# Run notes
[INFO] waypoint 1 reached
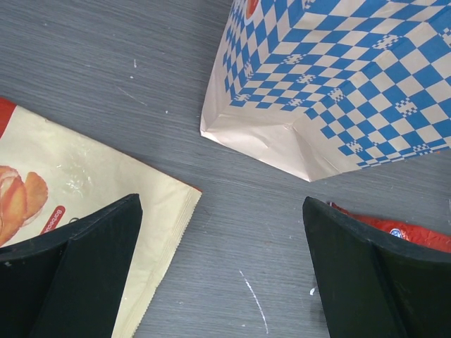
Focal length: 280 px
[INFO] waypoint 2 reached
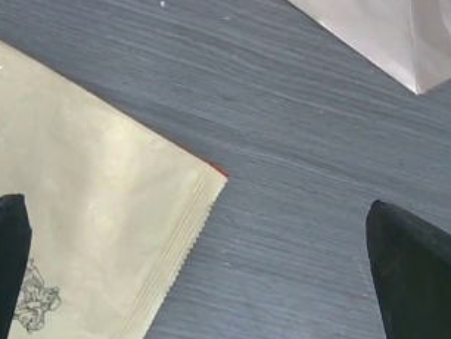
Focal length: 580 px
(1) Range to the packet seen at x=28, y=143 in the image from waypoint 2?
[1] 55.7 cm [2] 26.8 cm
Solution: 2
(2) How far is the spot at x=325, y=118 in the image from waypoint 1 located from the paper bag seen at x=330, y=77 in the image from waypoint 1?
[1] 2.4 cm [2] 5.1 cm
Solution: 2
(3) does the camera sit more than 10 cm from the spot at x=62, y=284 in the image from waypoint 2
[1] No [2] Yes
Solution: 2
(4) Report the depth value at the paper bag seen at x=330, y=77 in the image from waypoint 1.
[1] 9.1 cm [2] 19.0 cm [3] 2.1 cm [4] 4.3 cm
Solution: 2
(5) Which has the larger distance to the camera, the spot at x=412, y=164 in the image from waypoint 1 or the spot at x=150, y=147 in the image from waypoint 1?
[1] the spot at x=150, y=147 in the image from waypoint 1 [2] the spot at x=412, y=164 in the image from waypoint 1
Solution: 2
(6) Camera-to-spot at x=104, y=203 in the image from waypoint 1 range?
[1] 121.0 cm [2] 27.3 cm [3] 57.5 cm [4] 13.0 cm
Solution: 2
